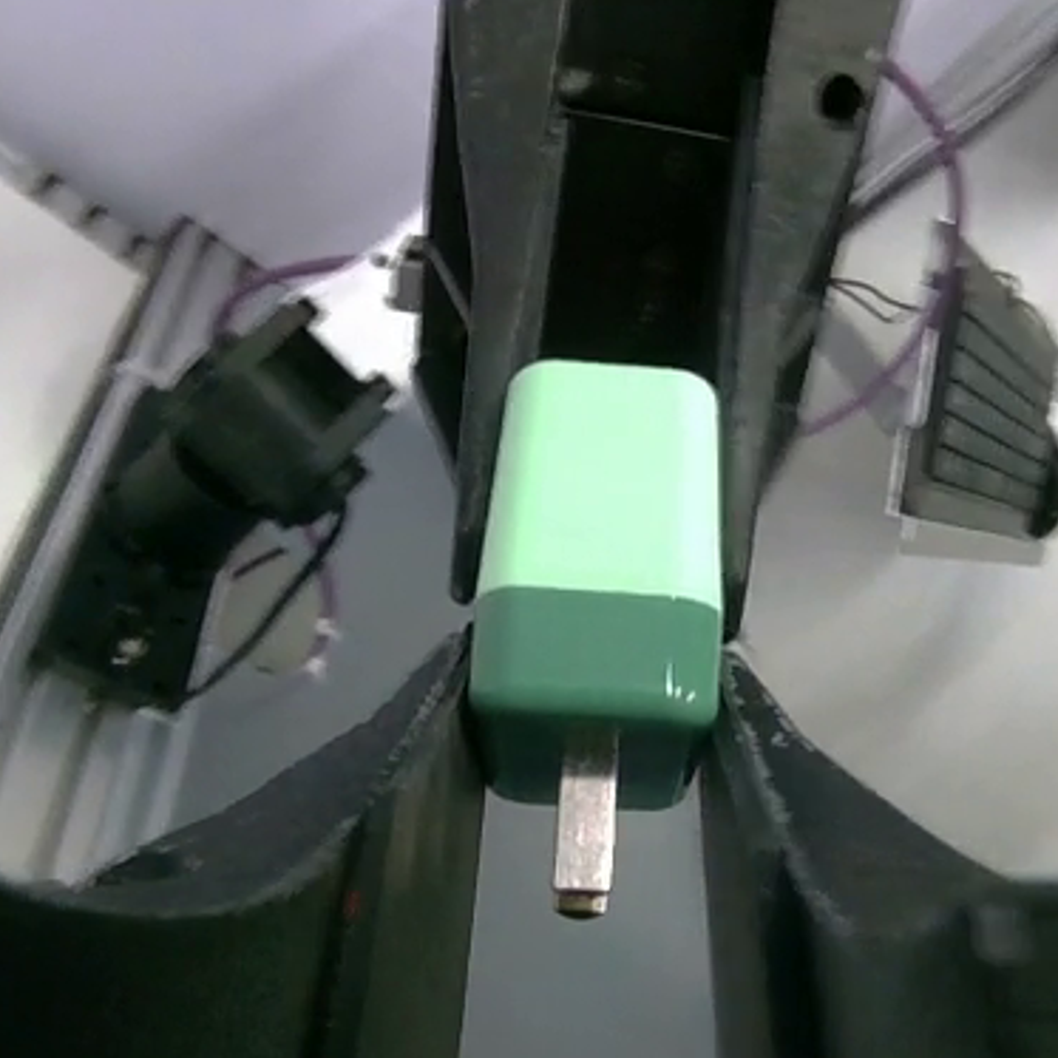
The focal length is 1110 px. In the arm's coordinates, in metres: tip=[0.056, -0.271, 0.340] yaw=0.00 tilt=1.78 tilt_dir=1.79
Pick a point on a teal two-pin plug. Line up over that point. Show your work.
Teal two-pin plug: at (597, 599)
Going straight down, the gripper lands: left of the picture
Gap right in the picture ≈ -0.016 m, ignoring height (the point only appears right of the landing spot because of the viewpoint)
Gap up in the picture ≈ -0.015 m
Picture right, in the arm's axes = (cos(yaw), sin(yaw)) = (cos(0.00), sin(0.00)) = (1.000, 0.000)
Picture up, in the arm's axes = (-sin(yaw), cos(yaw)) = (0.000, 1.000)
Move = gap right · picture right + gap up · picture up = -0.016 · (1.000, 0.000) + (-0.015) · (0.000, 1.000) = (-0.016, -0.015) m
Target = tip + move = (0.056, -0.271) + (-0.016, -0.015) = (0.040, -0.286) m
Distance to move = √((-0.016)² + (-0.015)²) = 0.022 m
Already lined up (within 0.02 m)? 0.022 ≥ 0.02, so no
